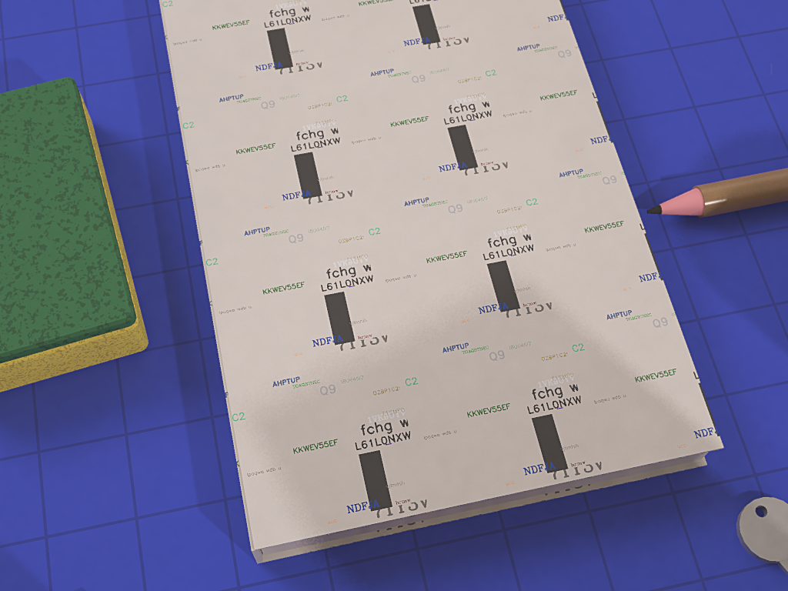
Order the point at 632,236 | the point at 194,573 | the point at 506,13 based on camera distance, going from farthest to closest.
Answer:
the point at 506,13
the point at 632,236
the point at 194,573

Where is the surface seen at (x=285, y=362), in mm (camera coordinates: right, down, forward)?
(-36, 22, 359)

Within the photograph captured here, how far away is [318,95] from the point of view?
40.4 centimetres

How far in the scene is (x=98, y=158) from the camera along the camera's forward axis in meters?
0.395

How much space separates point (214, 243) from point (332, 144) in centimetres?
5.7

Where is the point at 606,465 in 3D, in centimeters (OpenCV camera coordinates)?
(6.8, 5.4, 34.6)

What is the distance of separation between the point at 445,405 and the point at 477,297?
0.133ft

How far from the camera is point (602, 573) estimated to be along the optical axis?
35.2cm

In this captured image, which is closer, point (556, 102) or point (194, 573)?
point (194, 573)

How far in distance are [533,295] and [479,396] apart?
41 millimetres

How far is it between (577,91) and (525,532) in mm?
164

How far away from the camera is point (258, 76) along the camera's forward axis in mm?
407

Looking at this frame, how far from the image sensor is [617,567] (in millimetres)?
353

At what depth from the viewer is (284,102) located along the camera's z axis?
403 mm

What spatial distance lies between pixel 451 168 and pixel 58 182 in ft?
0.452

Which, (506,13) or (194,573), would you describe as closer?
(194,573)

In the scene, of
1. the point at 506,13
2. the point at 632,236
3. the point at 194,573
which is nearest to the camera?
the point at 194,573

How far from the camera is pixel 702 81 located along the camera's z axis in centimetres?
43.5

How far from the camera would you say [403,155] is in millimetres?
394

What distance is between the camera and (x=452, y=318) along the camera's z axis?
14.45 inches

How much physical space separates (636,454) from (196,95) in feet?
0.667

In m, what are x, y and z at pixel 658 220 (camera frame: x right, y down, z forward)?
(0.099, -0.028, 0.408)
